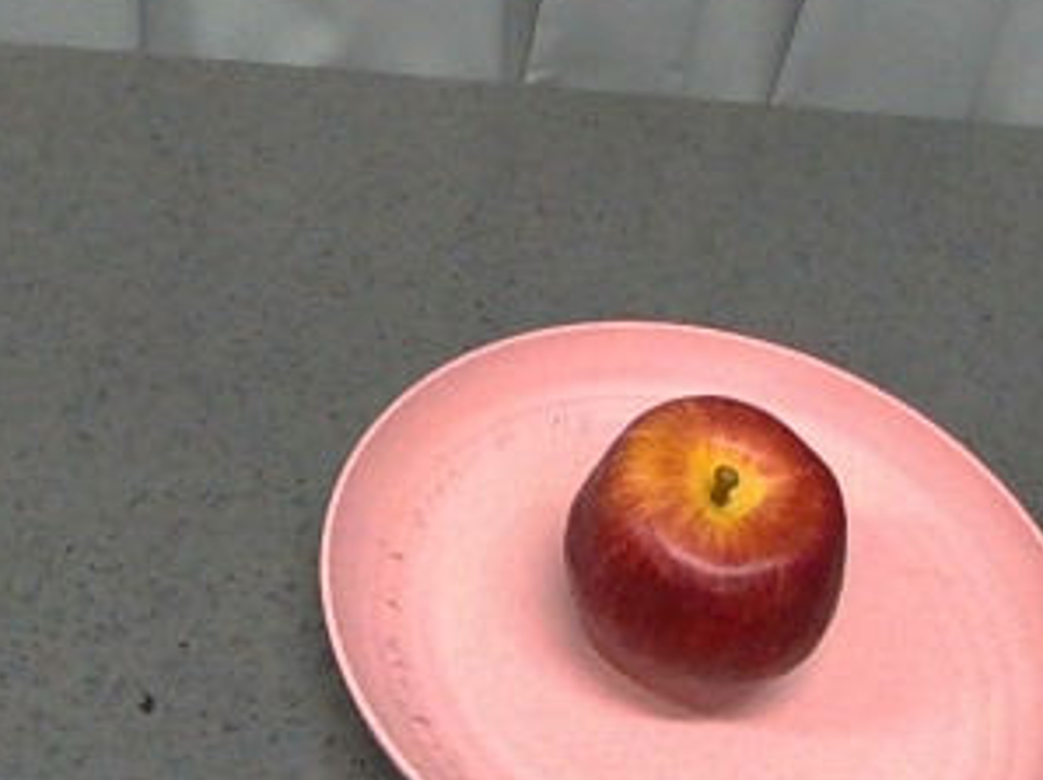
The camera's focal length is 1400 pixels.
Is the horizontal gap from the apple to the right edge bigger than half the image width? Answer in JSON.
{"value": "no"}
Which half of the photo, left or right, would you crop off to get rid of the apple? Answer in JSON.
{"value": "right"}
